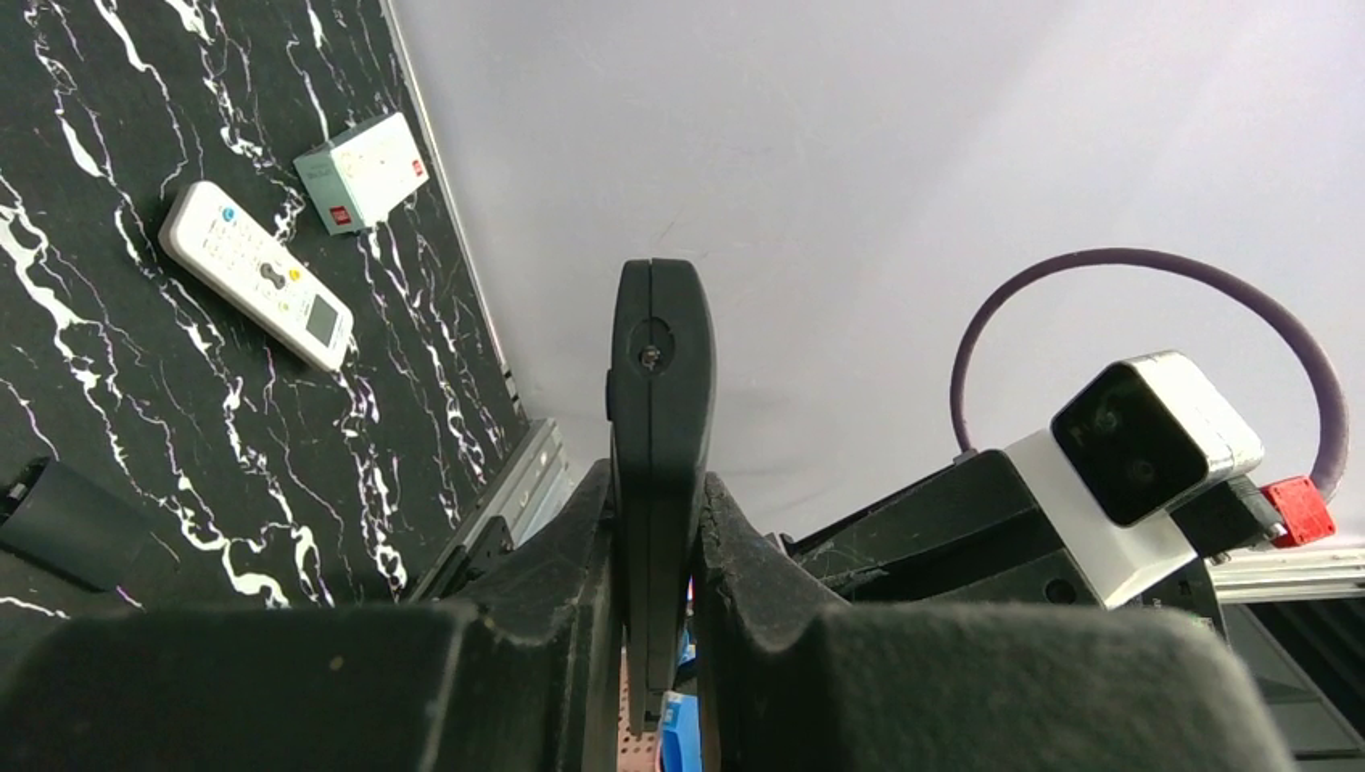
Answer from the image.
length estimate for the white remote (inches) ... 5.1
